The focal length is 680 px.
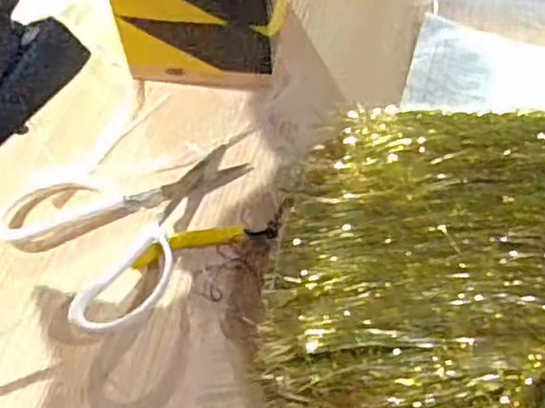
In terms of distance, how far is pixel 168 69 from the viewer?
19.45 inches

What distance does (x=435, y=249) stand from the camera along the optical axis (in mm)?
359

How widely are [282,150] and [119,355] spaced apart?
0.528 feet

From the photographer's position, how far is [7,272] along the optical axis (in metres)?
0.41

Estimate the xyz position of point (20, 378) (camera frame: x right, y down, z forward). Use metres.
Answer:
(-0.126, 0.087, 0.384)

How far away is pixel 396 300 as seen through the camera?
350 mm

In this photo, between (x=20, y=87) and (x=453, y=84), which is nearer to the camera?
(x=20, y=87)

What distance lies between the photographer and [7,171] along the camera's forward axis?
45.2 centimetres

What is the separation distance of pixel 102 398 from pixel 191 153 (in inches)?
6.25

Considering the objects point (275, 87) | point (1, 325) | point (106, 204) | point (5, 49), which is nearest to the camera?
point (5, 49)

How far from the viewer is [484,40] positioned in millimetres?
504

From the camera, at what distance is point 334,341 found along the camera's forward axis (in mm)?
342

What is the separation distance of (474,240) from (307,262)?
0.299 feet

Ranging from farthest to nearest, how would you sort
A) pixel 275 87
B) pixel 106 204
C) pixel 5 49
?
pixel 275 87
pixel 106 204
pixel 5 49

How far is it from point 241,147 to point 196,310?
118mm

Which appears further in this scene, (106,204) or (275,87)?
(275,87)

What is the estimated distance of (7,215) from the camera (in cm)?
43.3

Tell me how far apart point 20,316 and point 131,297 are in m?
0.06

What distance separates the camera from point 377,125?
15.83 inches

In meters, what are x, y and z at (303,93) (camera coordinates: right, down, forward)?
(0.023, -0.079, 0.483)

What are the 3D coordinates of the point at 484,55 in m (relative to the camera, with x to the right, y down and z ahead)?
(0.160, -0.113, 0.492)

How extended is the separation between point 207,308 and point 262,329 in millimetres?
48

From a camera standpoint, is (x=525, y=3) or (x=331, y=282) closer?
(x=331, y=282)
